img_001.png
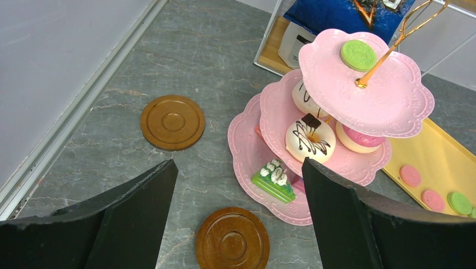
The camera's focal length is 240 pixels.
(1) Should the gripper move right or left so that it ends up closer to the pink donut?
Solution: Right
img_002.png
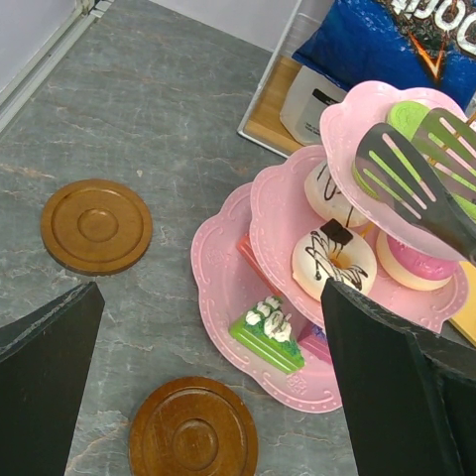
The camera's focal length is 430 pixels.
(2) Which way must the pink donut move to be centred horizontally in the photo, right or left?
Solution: Left
